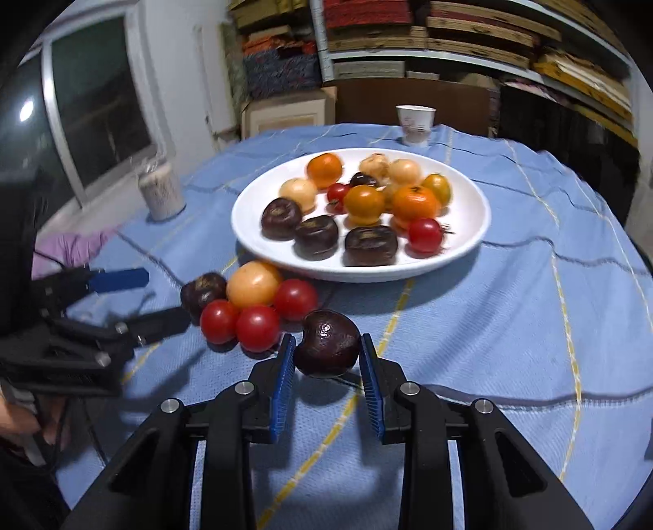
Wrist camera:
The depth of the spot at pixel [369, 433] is 11.5 cm.
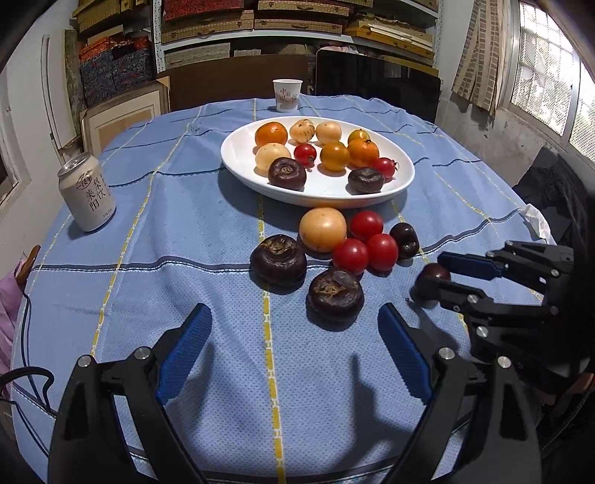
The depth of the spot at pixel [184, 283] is 16.5 cm.
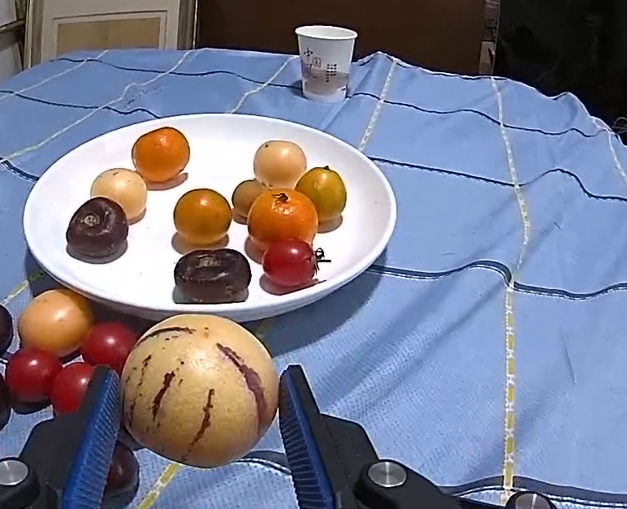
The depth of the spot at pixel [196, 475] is 20.5 cm.
